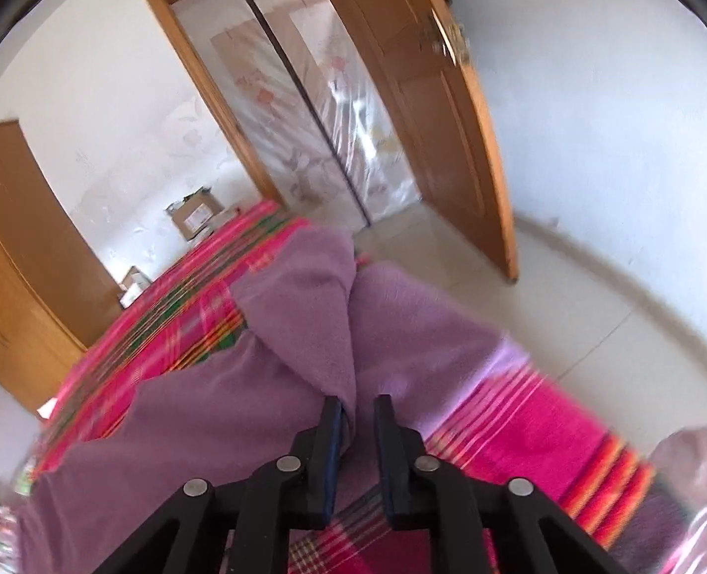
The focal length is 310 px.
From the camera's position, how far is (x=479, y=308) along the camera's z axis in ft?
3.446

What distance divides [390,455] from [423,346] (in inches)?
3.11

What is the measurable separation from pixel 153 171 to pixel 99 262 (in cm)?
59.1

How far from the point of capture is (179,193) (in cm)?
128.3

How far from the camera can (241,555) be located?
39mm

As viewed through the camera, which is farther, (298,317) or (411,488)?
(298,317)

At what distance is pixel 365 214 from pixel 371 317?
179.7cm

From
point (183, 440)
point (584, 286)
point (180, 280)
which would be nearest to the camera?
point (183, 440)

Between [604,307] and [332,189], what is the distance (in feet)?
5.061

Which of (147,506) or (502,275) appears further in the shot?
(502,275)

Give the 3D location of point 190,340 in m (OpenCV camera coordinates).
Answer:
(-0.174, 0.053, 0.288)

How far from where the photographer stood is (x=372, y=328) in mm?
177

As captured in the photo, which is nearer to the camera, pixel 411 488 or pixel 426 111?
pixel 411 488

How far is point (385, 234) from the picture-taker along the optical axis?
1759 millimetres

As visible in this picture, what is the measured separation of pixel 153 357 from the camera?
11.97 inches

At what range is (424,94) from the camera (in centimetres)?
100.4

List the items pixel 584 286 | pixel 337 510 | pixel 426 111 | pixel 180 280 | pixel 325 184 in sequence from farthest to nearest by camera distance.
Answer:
pixel 325 184, pixel 426 111, pixel 584 286, pixel 180 280, pixel 337 510

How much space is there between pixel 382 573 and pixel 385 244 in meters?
1.641

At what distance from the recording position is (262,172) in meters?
1.381

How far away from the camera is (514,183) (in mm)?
1214

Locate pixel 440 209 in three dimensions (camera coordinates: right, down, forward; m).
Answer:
(0.473, -0.434, 1.595)

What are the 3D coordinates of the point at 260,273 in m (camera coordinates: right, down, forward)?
(-0.089, -0.014, 0.284)

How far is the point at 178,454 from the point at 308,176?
5.703ft
